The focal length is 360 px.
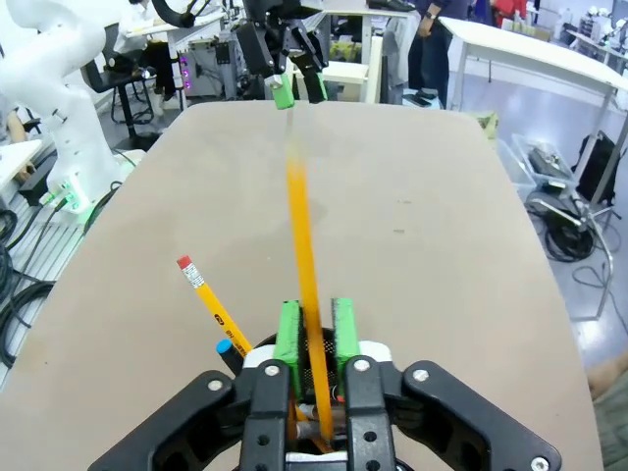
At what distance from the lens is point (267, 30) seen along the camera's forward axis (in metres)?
0.35

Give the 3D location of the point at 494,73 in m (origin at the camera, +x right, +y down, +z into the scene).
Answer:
(2.094, -1.979, 3.470)

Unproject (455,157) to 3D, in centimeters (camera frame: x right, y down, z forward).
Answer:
(22.2, -13.4, 52.1)

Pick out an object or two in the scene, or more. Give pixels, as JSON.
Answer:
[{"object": "orange-yellow pen", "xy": [306, 259]}]

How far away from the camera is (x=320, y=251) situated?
38.2cm

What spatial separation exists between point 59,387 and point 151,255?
7.19 inches

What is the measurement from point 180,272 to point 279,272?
108mm

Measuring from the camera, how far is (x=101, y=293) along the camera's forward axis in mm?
341

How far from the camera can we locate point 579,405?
235 mm

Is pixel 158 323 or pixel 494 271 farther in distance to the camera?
pixel 494 271

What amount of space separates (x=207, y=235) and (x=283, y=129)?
0.896 ft

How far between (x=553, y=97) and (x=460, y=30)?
273.9cm

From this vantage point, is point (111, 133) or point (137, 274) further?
point (111, 133)

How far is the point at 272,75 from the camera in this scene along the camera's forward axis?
353 millimetres

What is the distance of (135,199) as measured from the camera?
1.512ft

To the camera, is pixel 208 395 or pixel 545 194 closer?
pixel 208 395

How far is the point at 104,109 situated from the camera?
279.9 cm

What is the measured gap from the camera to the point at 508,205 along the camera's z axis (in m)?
0.44
